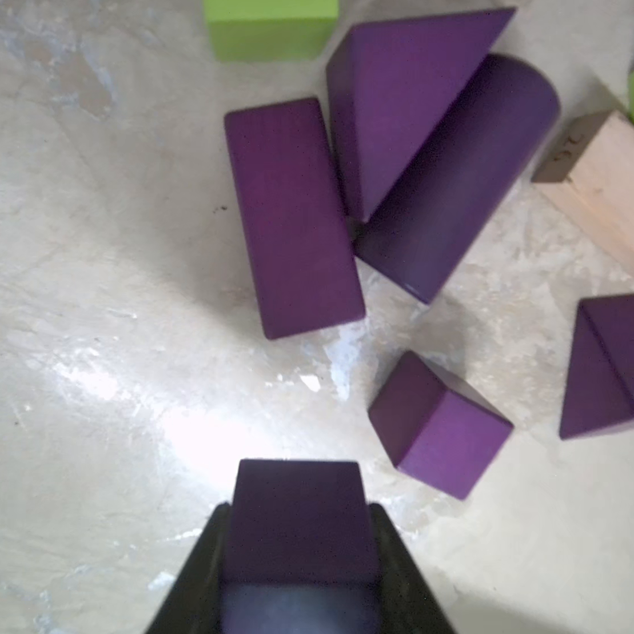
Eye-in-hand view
- What's the purple brick at (282,163)'s width? Roughly is fine.
- 3 cm
- Along whichever side is longest, how long is the purple brick at (282,163)?
a: 6 cm b: 3 cm
- a
- Not the pixel distance, the real one: how far is the small purple cube at (442,433) from the purple brick at (282,163)?
a: 19 cm b: 41 cm c: 9 cm
- c
